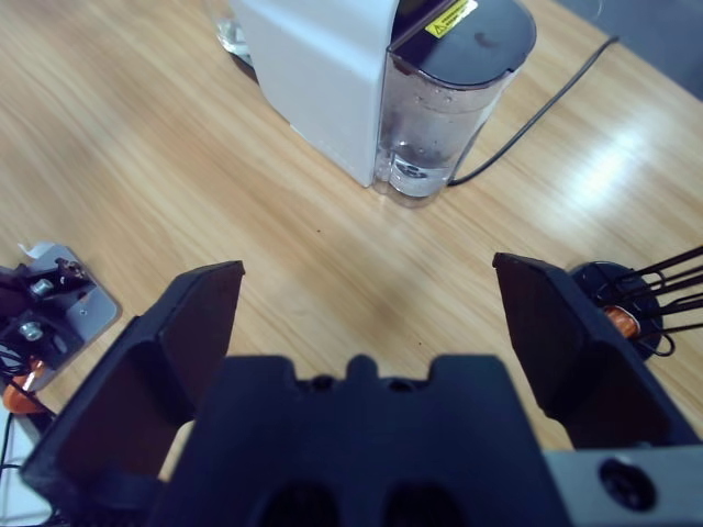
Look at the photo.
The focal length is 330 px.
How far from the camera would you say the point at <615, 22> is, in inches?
59.4 inches
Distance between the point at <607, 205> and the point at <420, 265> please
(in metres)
0.236 metres
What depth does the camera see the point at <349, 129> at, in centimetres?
30.1 centimetres
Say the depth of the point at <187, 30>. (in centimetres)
42.8 centimetres
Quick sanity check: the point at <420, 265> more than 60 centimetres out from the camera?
no
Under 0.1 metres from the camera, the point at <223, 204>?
no
